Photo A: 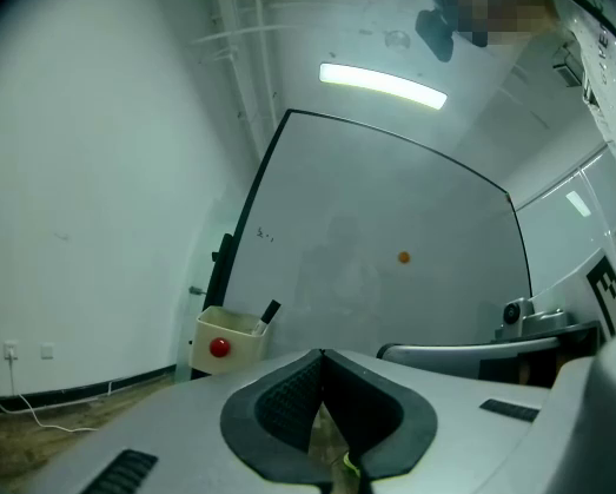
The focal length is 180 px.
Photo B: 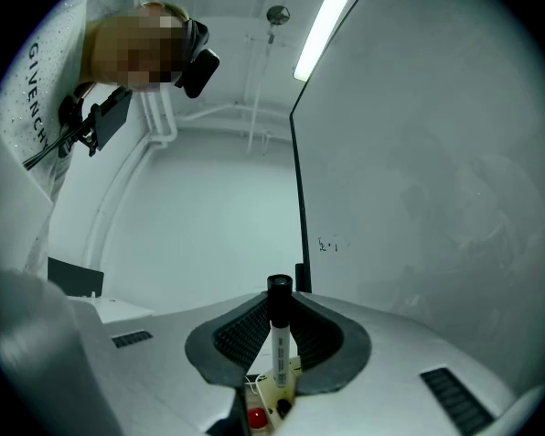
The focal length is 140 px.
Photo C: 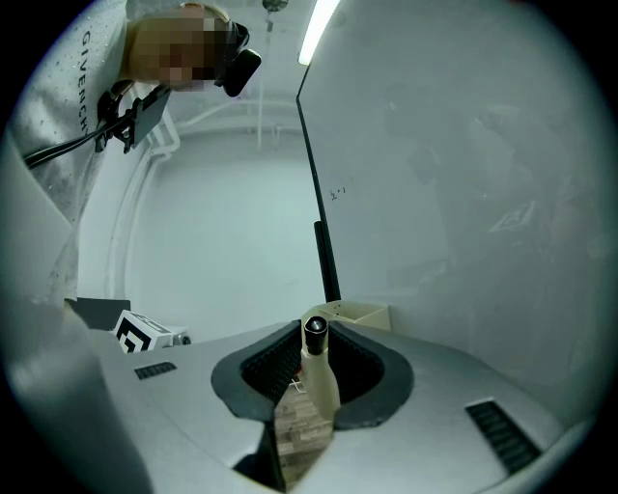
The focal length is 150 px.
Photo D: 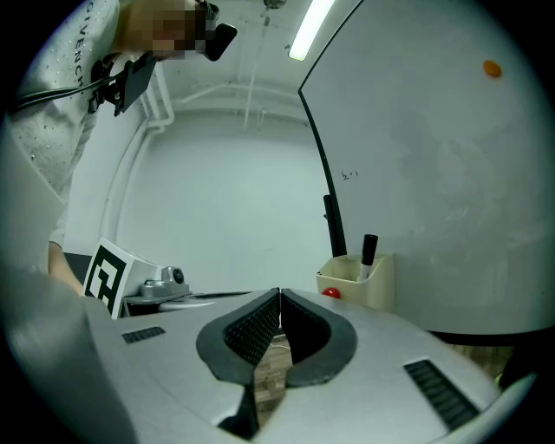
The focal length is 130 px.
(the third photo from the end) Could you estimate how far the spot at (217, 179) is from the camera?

1814 mm.

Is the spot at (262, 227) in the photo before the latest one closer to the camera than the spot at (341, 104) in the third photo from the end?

No.

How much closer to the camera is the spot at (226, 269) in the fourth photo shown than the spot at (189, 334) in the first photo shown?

390 mm.

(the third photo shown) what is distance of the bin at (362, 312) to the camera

198 mm.

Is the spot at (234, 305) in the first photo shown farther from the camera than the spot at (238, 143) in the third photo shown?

No.

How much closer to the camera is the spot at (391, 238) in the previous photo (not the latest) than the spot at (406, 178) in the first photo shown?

408 mm.

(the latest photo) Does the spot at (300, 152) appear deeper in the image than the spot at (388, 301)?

Yes.

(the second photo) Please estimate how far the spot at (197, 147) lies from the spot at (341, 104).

2388 mm.

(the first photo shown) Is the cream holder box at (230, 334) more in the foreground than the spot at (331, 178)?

Yes.

